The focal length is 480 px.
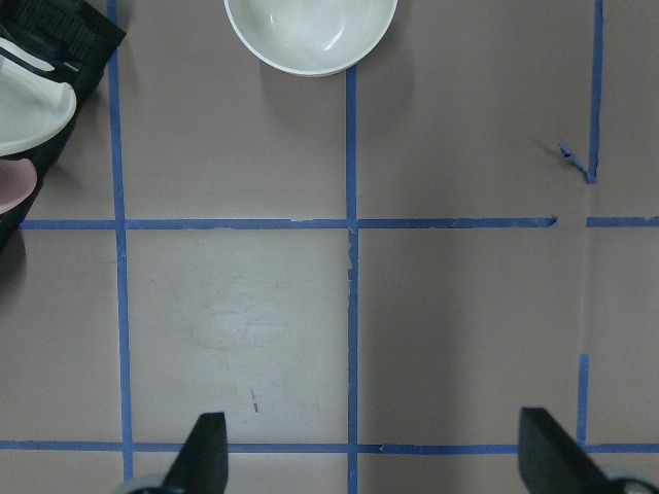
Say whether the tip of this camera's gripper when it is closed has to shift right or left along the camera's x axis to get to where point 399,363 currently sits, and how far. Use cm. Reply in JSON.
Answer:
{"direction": "right", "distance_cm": 5.6}

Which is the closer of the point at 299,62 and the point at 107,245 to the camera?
the point at 299,62

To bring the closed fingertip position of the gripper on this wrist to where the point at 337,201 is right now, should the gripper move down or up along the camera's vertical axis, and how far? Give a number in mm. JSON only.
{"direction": "up", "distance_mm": 104}

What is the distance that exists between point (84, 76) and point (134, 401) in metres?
0.336

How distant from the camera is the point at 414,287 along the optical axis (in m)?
0.491

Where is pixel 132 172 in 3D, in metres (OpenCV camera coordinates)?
(-0.206, -0.076, 0.487)

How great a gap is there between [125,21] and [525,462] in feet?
1.690

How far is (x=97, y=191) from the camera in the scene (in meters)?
0.490

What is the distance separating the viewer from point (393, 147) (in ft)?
1.574

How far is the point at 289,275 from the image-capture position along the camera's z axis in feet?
1.618

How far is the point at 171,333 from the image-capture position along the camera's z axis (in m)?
0.501

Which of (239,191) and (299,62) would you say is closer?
(299,62)

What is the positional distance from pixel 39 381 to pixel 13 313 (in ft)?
0.254

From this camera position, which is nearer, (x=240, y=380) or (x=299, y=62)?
(x=299, y=62)

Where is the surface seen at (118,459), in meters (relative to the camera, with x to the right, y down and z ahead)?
(-0.233, 0.231, 0.514)

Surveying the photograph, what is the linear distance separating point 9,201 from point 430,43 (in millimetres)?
412

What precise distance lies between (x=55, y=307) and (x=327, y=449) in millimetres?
325

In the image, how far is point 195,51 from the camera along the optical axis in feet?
1.562

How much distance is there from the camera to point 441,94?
1.556 ft

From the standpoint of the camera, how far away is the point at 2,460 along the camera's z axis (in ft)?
1.693

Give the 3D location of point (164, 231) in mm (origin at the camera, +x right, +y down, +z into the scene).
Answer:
(-175, -16, 492)

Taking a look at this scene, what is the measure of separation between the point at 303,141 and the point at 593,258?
1.045ft

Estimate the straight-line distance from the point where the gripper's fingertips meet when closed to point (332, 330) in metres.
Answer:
0.338

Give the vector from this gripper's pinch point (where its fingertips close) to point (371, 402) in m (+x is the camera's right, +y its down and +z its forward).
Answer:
(0.027, 0.107, 0.342)

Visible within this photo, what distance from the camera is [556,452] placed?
12.0 centimetres
